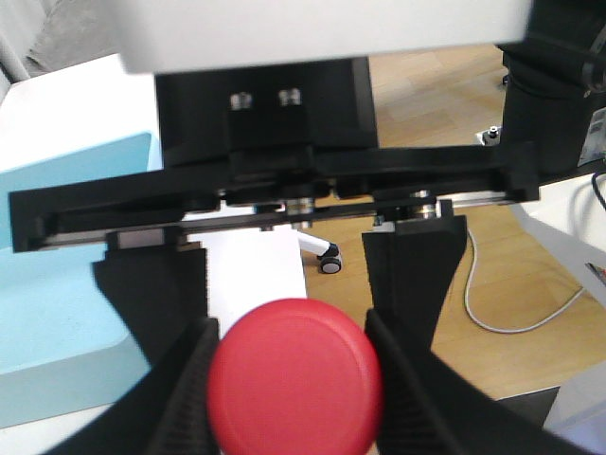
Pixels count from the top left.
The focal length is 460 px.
Prompt: How much greater is the camera distance to pixel (x=59, y=128) than to pixel (x=112, y=207)?
A. 27.7 cm B. 54.8 cm
Response: B.

Prompt: Can you estimate how far the cap near (x=295, y=387) is from pixel (x=331, y=17)?
A. 6.5 cm B. 12.1 cm C. 3.5 cm D. 1.8 cm
Response: A.

Prompt: delta depth the cap near (x=295, y=387) vs pixel (x=244, y=45)?
A. 2.1 cm B. 6.4 cm C. 3.7 cm
Response: A.

Prompt: What's the z-distance of pixel (x=535, y=336) from the camera?
A. 70.7 cm B. 108.6 cm
Response: B.

Prompt: How far do you reckon pixel (x=112, y=207) is from pixel (x=363, y=142)?
A. 4.9 cm B. 1.8 cm C. 3.0 cm D. 7.9 cm
Response: D.

Prompt: From the camera, how far is pixel (x=577, y=263)?
A. 9.5 cm B. 19.4 cm C. 39.4 cm
Response: C.

